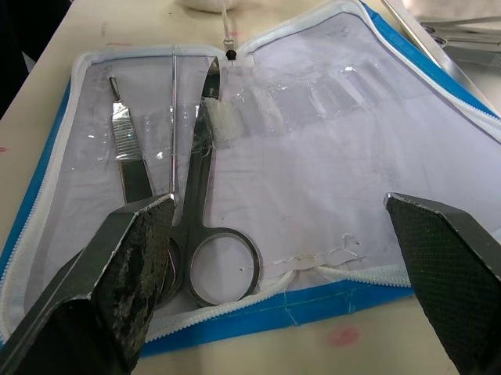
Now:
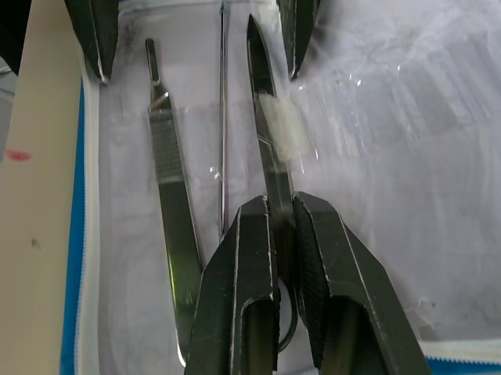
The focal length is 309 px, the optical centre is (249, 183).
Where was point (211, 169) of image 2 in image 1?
[161, 151]
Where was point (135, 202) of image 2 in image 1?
[92, 175]
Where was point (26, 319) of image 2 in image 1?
out of view
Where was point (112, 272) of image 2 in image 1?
[61, 224]
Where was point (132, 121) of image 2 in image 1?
[99, 124]
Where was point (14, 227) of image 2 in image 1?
out of view
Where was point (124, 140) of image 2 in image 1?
[89, 136]
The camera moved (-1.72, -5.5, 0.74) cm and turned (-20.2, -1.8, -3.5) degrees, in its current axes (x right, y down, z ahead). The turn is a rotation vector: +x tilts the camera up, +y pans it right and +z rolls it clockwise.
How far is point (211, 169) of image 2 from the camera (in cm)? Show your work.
In image 1: (161, 151)
Lens distortion: small
With the camera's turn undone = (161, 151) rotated by (20.2, 1.8, 3.5) degrees = (168, 27)
Disparity in y = 27 − 169 = -142 px
Pixels from centre = 27 − 183 = -156 px
Depth = (focal length × move down − pixels from centre × move ahead) ÷ disparity = (309 × (-5.5) − (-156) × 0.74) ÷ (-142) = (-1699.5 − (-115.44)) ÷ (-142) = -1584.06 ÷ (-142) = 11.2 cm
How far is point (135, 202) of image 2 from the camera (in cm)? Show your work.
In image 1: (92, 175)
Lens distortion: small
With the camera's turn undone = (92, 175) rotated by (20.2, 1.8, 3.5) degrees = (96, 51)
Disparity in y = 51 − 202 = -151 px
Pixels from centre = 51 − 183 = -132 px
Depth = (focal length × move down − pixels from centre × move ahead) ÷ disparity = (309 × (-5.5) − (-132) × 0.74) ÷ (-151) = (-1699.5 − (-97.68)) ÷ (-151) = -1601.82 ÷ (-151) = 10.6 cm
